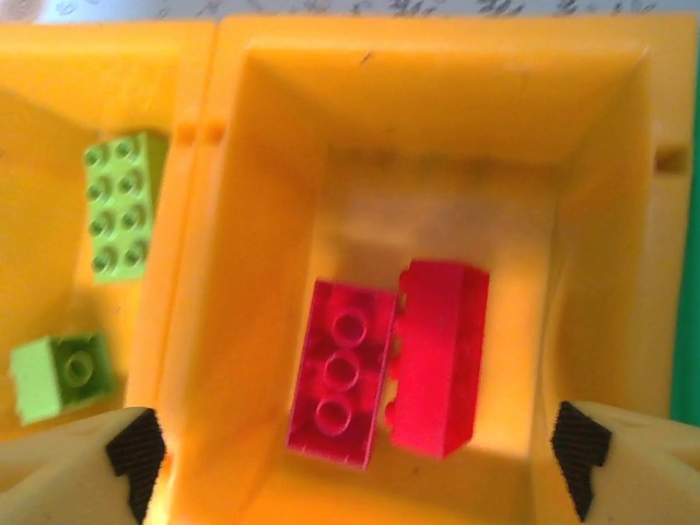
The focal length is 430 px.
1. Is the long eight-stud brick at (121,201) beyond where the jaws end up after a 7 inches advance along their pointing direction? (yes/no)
No.
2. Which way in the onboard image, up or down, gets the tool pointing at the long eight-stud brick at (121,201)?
Up.
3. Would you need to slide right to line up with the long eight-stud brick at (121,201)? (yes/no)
No.
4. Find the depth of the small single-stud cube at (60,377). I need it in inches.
7.0 inches.
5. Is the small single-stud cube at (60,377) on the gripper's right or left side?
Left.
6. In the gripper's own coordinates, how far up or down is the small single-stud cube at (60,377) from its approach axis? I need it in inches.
Down by 1.9 inches.
